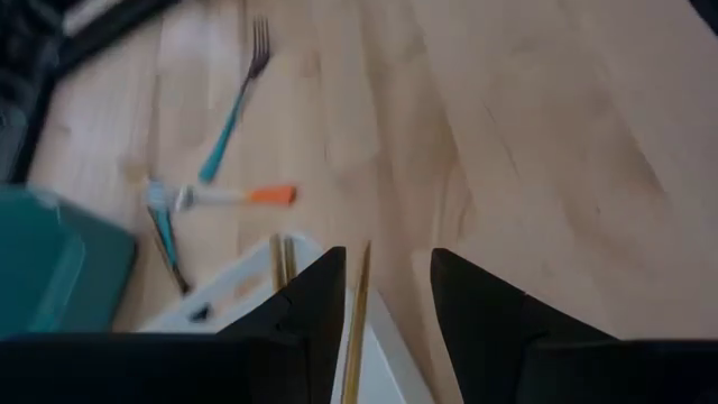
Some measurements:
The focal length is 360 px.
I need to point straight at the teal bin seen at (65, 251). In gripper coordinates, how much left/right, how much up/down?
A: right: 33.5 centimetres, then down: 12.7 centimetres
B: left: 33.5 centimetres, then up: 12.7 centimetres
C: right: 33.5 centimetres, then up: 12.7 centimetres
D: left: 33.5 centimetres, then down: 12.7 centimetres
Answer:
D
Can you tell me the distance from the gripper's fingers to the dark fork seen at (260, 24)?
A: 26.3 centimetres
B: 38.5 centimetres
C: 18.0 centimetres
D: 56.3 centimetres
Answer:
B
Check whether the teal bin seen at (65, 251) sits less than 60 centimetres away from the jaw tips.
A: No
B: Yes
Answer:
B
